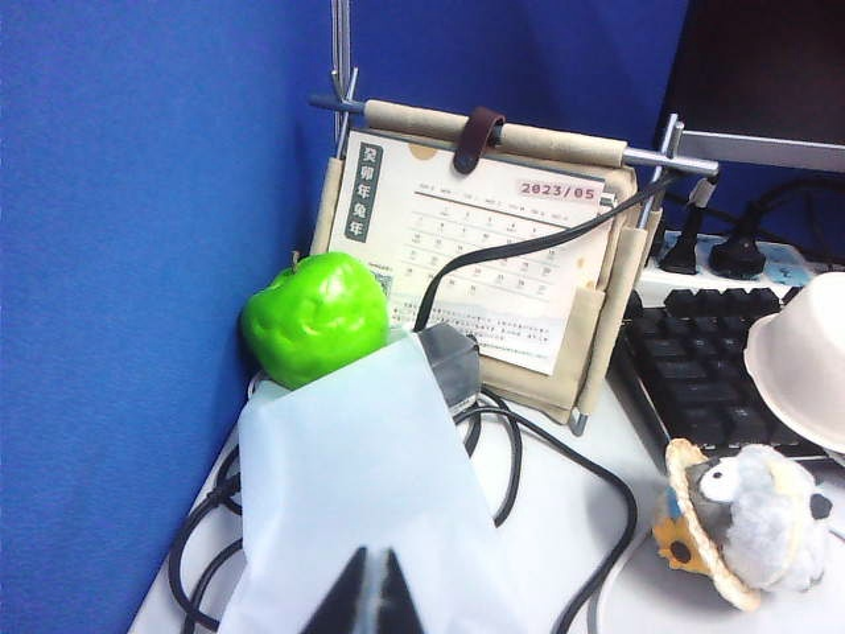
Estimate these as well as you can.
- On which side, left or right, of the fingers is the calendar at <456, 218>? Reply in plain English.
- The calendar at <456, 218> lies to the gripper's right.
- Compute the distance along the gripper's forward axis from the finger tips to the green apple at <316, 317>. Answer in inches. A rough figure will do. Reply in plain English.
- The green apple at <316, 317> lies ahead of the gripper tips, along the gripper axis, by 8 in.
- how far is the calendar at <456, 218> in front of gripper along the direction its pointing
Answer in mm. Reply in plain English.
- To be level with the calendar at <456, 218>, the gripper must still advance 277 mm.
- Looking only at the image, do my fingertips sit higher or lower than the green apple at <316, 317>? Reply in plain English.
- The fingertips are lower in the image.
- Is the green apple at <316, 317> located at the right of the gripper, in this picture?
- no
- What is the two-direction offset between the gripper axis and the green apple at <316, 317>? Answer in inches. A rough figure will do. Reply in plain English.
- In gripper coordinates, pointing the fingers straight at the green apple at <316, 317> calls for a shift of 2 in left and 3 in down.
